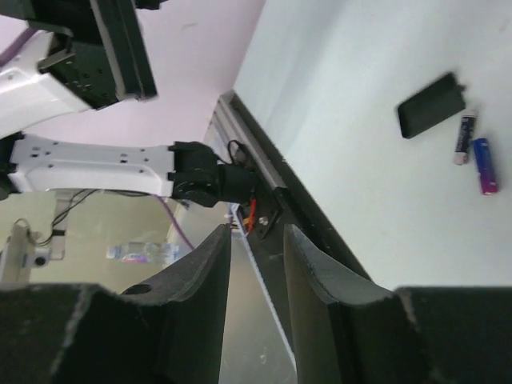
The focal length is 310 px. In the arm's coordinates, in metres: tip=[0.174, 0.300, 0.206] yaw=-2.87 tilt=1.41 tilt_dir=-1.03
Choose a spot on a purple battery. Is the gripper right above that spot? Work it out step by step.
Purple battery: pixel (481, 144)
Going straight down, the gripper lands at: (469, 259)
Error right in the picture ≈ 0.034 m
Error up in the picture ≈ 0.080 m
Picture right, in the arm's axes = (cos(yaw), sin(yaw)) = (cos(-2.87), sin(-2.87)) = (-0.963, -0.268)
Picture up, in the arm's axes = (-sin(yaw), cos(yaw)) = (0.268, -0.963)
Move = error right * picture right + error up * picture up = 0.034 * (-0.963, -0.268) + 0.080 * (0.268, -0.963) = (-0.011, -0.086) m
Target = tip + move = (0.174, 0.300) + (-0.011, -0.086) = (0.163, 0.214) m
Distance to move = sqrt((-0.011)^2 + (-0.086)^2) = 0.087 m
Lined up (within 0.02 m)? 0.087 >= 0.02, so no
